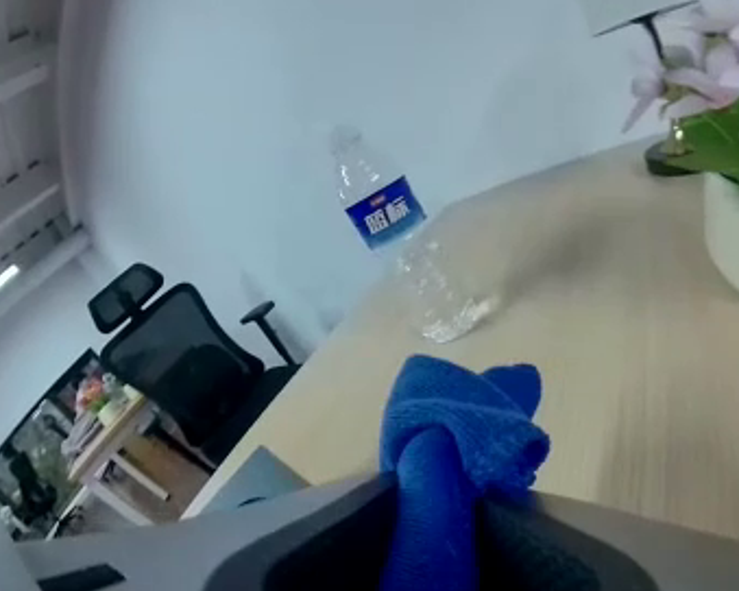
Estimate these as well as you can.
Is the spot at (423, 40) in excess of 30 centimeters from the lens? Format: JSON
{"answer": true}

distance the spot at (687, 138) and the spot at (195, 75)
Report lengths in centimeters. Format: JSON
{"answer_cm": 148.8}

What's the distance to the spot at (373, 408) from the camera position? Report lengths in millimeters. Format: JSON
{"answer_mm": 310}

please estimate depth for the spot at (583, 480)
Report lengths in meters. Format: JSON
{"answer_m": 0.135}

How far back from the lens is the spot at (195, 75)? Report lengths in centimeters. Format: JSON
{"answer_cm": 110.2}

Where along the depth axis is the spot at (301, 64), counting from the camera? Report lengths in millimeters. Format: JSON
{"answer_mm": 857}

